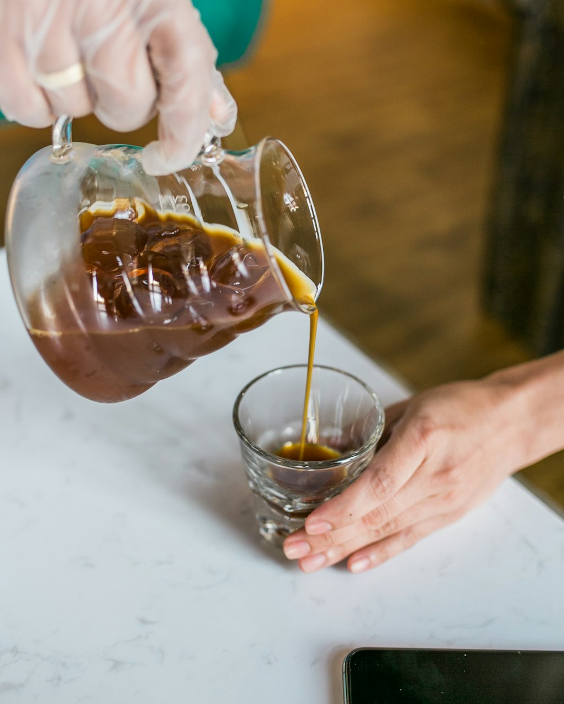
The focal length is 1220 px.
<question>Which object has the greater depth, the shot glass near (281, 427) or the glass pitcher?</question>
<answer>the shot glass</answer>
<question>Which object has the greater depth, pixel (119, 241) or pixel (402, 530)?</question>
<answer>pixel (402, 530)</answer>
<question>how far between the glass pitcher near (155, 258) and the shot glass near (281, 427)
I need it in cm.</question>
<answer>15.6cm</answer>
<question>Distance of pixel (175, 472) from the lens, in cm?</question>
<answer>68.9cm</answer>
